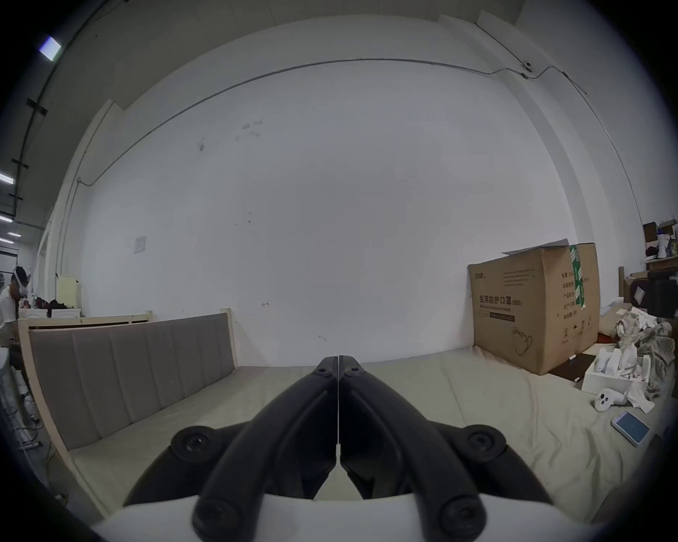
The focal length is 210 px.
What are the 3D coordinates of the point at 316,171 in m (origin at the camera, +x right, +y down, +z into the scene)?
(-0.148, -0.659, 1.270)

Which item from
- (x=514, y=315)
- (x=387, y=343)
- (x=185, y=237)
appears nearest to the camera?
(x=514, y=315)

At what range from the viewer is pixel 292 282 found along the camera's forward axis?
120.9cm

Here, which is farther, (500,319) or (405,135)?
(405,135)

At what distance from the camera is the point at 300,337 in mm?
1170

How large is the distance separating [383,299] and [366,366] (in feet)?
1.285

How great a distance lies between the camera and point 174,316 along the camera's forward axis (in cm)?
125.4

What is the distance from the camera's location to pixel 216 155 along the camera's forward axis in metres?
1.375

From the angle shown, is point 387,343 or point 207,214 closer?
point 387,343

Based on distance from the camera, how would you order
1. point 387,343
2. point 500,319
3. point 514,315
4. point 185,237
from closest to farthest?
point 514,315 < point 500,319 < point 387,343 < point 185,237

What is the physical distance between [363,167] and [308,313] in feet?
3.229

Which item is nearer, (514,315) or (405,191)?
(514,315)

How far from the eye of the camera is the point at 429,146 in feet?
3.980

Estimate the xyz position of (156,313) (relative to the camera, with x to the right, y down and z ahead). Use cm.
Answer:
(-153.5, 35.3, 127.0)

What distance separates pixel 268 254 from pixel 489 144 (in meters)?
1.879

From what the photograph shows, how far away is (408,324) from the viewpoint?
1.131m

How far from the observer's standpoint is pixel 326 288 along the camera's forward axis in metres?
1.189

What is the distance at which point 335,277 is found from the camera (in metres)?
1.192

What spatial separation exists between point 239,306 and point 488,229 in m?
1.706

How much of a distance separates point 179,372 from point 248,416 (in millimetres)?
398

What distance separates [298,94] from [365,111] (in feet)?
2.159

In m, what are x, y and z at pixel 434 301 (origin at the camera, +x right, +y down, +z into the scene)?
(0.564, 0.178, 1.131)

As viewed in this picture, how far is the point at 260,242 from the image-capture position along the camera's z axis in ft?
4.107
